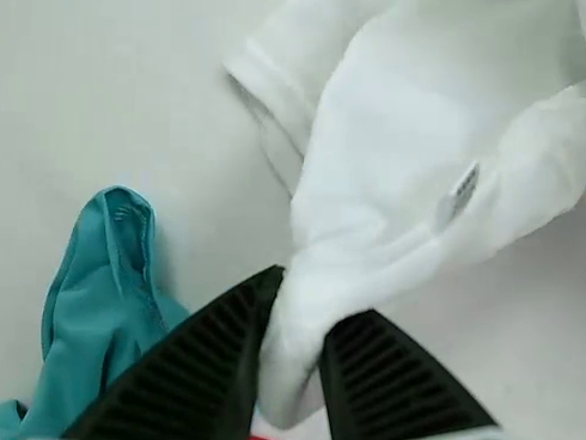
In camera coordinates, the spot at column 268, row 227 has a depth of 28.6 centimeters.
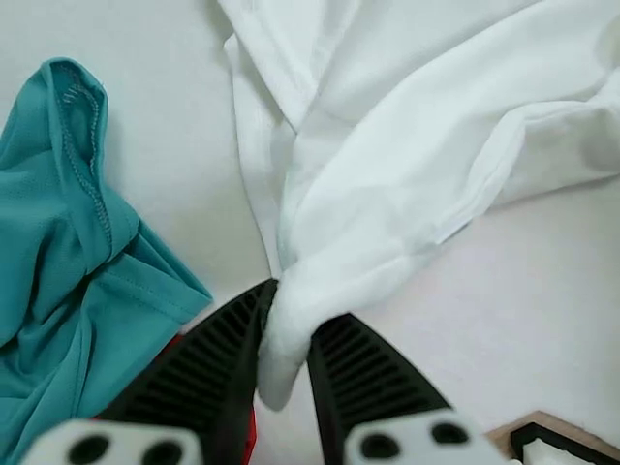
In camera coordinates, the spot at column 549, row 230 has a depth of 21.2 centimeters.
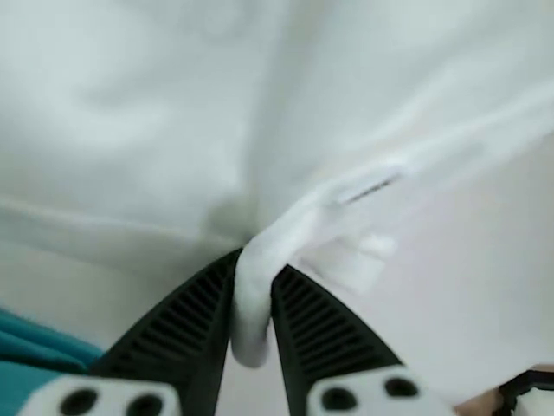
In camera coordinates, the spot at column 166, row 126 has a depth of 10.0 centimeters.
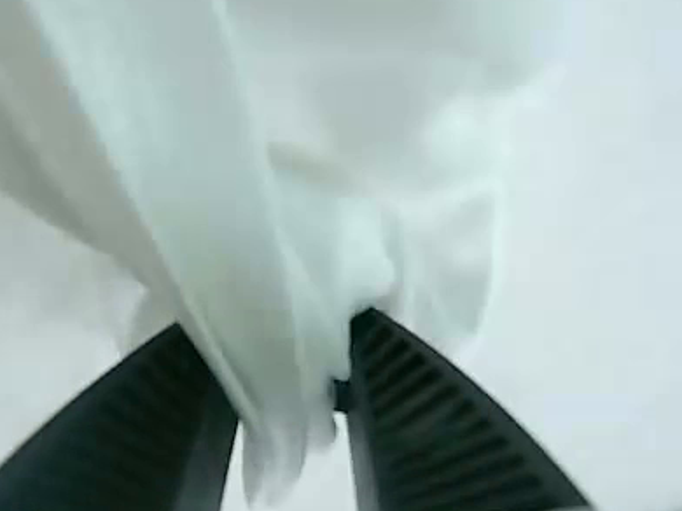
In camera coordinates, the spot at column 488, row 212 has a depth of 14.2 centimeters.
